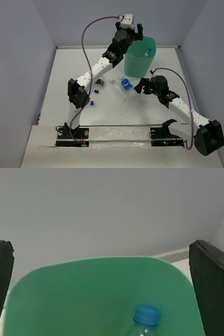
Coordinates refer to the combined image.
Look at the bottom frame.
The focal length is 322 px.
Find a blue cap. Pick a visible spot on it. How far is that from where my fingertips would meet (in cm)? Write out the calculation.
Where the fingertips would meet: at (100, 245), depth ≈ 14.9 cm
Blue cap: at (147, 315), depth ≈ 39.9 cm
Forward = object depth − fingertip depth = 39.9 − 14.9 = 25.0 cm
Right of the fingertips ≈ 4.9 cm
Down from the fingertips ≈ 11.5 cm
Distance = √(forward² + right² + down²) = √(25.0² + 4.9² + 11.5²) = 28.0 cm
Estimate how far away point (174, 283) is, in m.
0.378
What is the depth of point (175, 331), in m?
0.382
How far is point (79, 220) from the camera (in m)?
0.566
